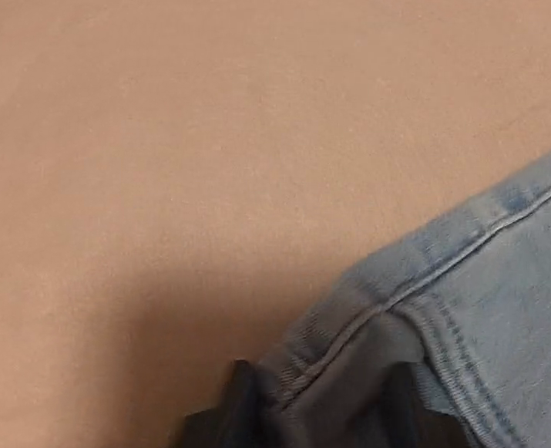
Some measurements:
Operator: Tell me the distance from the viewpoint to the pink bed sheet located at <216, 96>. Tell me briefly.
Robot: It's roughly 17.5 centimetres from the lens.
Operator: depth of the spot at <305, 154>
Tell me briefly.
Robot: About 15.9 centimetres from the camera.
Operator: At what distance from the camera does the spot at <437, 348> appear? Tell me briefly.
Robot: Somewhere near 11.3 centimetres.
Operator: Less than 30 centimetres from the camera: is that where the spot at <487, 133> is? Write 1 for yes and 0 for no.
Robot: 1
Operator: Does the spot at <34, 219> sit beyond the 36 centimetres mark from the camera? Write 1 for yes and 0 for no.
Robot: 0
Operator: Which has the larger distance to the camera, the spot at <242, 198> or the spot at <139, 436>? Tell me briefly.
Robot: The more distant is the spot at <242, 198>.
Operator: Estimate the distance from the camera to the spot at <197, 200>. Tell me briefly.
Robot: Depth: 15.4 centimetres.
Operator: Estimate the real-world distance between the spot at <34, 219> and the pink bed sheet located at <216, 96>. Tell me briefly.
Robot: About 8.1 centimetres apart.
